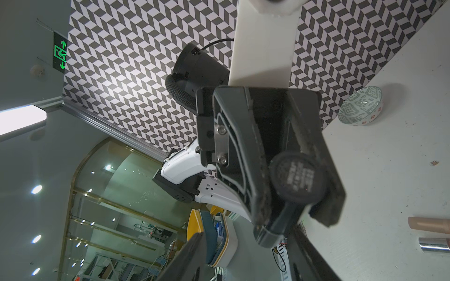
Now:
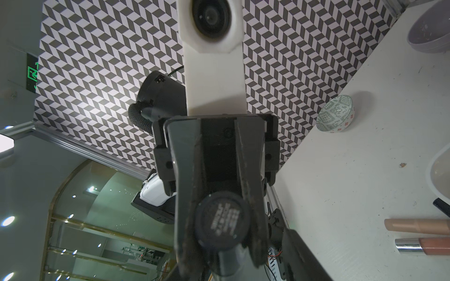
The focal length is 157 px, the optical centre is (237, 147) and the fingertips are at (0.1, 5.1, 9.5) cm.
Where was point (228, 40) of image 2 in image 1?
[291, 0]
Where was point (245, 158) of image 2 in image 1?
[306, 125]
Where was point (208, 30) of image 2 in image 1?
out of view
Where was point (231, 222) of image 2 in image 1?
[306, 180]
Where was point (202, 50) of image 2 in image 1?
[263, 10]
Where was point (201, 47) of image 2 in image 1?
[262, 6]
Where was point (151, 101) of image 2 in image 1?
[187, 74]
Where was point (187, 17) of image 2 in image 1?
out of view
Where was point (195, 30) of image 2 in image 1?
out of view
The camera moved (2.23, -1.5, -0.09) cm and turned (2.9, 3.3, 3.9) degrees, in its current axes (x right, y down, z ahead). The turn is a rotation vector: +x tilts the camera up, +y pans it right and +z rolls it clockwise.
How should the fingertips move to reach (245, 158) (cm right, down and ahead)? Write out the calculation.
Match in image 1: (306, 125)
Lens distortion: small
Without the rotation = (306, 125) rotated by (-2.9, -3.3, -3.9) degrees = (294, 129)
Shift in x = 294 - 245 = 49 px
Pixels from centre = 294 - 237 = 57 px
Depth = (focal length * move right - pixels from centre * move ahead) / shift = (157 * 2.23 - 57 * (-0.09)) / 49 = (350.11 - (-5.13)) / 49 = 355.24 / 49 = 7.2 cm
Right of the camera = (x - centre x) * depth / focal length = (245 - 237) * 7.2 / 157 = 0.4 cm
Down from the camera = (y - centre y) * depth / focal length = (158 - 147) * 7.2 / 157 = 0.5 cm
From the fingertips = (right, down, depth) - fingertips = (0.4, 0.5, 7.2) - (0.1, 5.1, 9.5) = (0.3, -4.6, -2.3) cm
Would closing now pinch that exact spot? no
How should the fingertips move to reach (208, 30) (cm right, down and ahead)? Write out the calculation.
Match in image 1: out of view, so can't triangulate
Depth ≈ 9.3 cm
Right of the camera ≈ -1.7 cm
Down from the camera ≈ -6.5 cm
From the fingertips = (right, down, depth) - fingertips = (-1.7, -6.5, 9.3) - (0.1, 5.1, 9.5) = (-1.8, -11.6, -0.2) cm
Would closing now pinch that exact spot? no
